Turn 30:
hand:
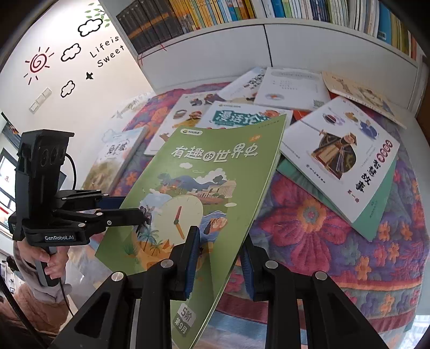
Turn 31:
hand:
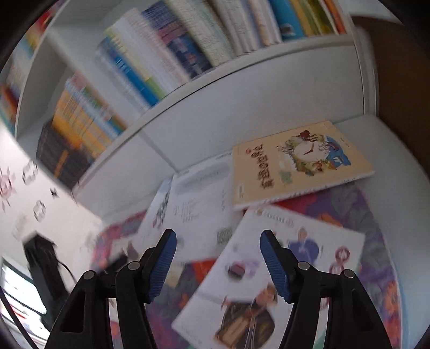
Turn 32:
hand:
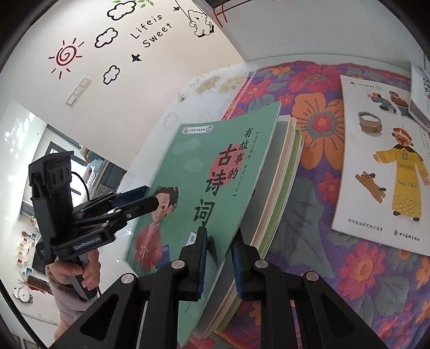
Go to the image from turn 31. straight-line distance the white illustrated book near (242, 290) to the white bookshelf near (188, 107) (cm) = 30.0
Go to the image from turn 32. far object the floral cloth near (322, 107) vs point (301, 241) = floral cloth near (322, 107)
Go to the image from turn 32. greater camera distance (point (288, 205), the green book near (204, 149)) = green book near (204, 149)
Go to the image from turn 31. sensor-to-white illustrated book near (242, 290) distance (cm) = 17.3
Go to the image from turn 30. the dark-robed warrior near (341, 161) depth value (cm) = 18.6
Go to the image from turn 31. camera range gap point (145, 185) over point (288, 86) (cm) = 20.6
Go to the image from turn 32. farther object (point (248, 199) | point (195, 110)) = point (195, 110)
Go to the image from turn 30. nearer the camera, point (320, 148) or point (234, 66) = point (320, 148)
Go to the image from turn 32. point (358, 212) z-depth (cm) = 10.4
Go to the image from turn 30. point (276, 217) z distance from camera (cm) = 19.0
